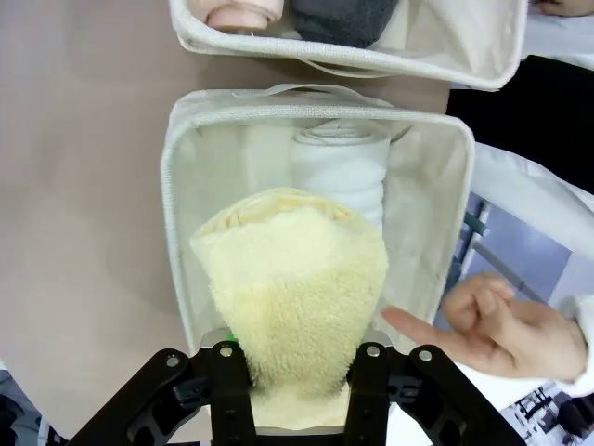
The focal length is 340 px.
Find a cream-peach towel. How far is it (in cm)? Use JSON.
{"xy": [243, 13], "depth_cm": 19.2}
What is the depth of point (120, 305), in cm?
32.8
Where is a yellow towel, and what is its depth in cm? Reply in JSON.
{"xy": [292, 289], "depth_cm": 10.5}
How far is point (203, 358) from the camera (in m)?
0.106
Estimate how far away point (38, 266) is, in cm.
27.9
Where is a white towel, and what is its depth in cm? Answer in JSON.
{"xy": [342, 172], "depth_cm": 24.5}
